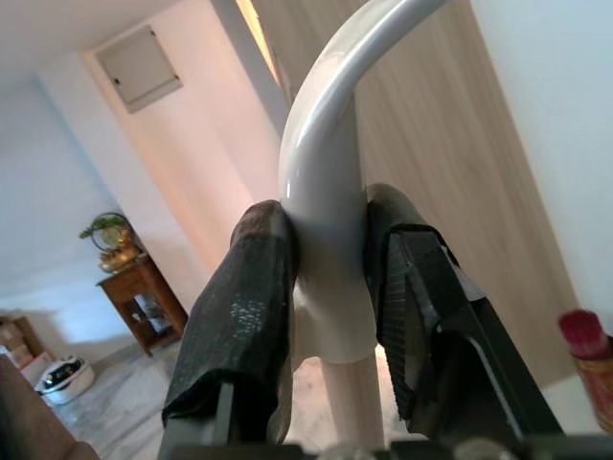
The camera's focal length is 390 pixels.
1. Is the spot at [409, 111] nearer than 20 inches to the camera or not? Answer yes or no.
No.
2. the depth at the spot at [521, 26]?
The depth is 32.4 inches.
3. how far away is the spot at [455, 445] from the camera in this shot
About 3.6 inches from the camera.
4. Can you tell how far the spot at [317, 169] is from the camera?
Approximately 3.1 inches.
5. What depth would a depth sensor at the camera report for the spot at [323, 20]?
The camera is 37.1 inches from the spot at [323, 20].
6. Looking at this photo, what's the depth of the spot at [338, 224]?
Its depth is about 3.4 inches.
